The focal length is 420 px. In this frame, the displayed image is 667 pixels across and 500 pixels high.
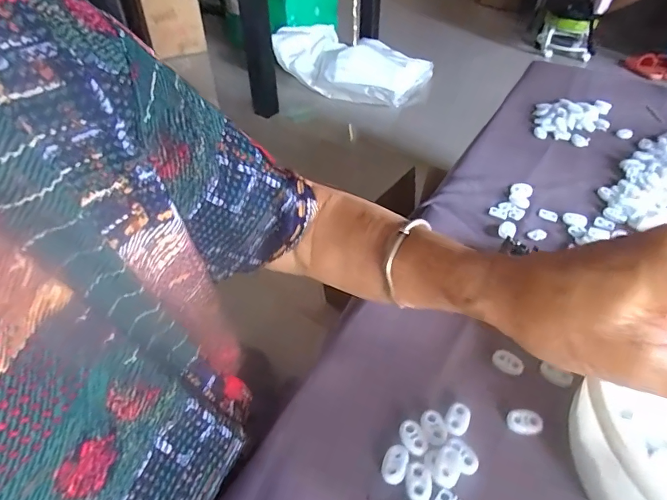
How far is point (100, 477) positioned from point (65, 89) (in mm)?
163

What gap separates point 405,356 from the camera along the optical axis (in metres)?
0.315

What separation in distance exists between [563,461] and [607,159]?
40.4cm

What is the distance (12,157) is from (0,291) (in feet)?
0.165

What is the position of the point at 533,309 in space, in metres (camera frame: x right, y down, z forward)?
(0.084, 0.025, 0.172)

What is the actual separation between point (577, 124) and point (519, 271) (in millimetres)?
494

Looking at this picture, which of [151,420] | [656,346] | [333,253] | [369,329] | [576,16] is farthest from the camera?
[576,16]

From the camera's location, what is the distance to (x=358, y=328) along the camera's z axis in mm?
330

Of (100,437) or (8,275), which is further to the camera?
(100,437)

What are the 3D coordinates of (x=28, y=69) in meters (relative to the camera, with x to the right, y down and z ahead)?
(-0.114, -0.068, 0.164)

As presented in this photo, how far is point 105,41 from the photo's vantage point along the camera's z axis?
0.190 meters

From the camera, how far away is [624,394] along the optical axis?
0.239 metres

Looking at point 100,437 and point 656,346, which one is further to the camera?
point 100,437

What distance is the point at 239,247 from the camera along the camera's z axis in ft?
0.914

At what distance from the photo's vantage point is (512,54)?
2412 mm

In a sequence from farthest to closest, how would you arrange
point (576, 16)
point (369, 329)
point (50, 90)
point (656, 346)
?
1. point (576, 16)
2. point (369, 329)
3. point (50, 90)
4. point (656, 346)

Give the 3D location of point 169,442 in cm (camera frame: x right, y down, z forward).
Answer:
(-8.6, 10.1, 22.6)

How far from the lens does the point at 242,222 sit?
0.872 feet

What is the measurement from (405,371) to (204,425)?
143 mm

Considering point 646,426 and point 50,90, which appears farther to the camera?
point 646,426

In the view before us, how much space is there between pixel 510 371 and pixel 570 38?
231.1 centimetres

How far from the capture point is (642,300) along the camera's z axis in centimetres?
15.2

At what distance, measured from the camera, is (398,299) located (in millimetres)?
262
